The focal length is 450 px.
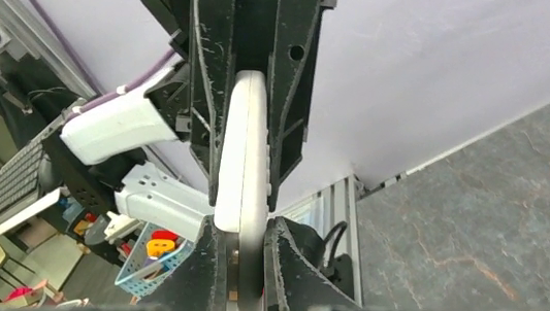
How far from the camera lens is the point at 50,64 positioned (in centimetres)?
76.1

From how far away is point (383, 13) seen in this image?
0.686 m

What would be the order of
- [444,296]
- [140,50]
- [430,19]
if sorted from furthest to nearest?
1. [140,50]
2. [430,19]
3. [444,296]

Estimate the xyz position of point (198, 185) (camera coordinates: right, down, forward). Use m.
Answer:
(-0.149, 0.060, 0.863)

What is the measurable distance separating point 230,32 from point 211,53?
0.015 meters

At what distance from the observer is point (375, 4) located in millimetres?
681

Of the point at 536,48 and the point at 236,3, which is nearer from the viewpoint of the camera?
the point at 236,3

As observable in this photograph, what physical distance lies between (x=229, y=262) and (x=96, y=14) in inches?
28.19

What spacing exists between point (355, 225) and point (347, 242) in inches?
1.45

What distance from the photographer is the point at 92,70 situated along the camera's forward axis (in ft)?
2.552

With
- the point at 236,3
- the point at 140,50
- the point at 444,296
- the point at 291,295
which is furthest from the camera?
the point at 140,50

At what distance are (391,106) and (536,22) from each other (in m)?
0.233

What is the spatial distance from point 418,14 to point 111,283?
3327mm

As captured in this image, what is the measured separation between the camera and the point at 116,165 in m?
0.546

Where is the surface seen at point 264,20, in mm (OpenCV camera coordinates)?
(-6, -71, 236)

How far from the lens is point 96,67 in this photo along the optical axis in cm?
77.4

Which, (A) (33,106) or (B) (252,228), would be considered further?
(A) (33,106)

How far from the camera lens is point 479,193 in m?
0.595

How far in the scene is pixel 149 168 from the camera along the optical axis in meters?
0.564

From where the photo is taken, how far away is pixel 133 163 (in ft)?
1.853

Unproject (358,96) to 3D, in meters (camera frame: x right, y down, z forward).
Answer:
(0.138, -0.098, 0.757)

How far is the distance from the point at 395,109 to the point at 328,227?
227 millimetres

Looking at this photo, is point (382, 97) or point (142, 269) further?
point (142, 269)
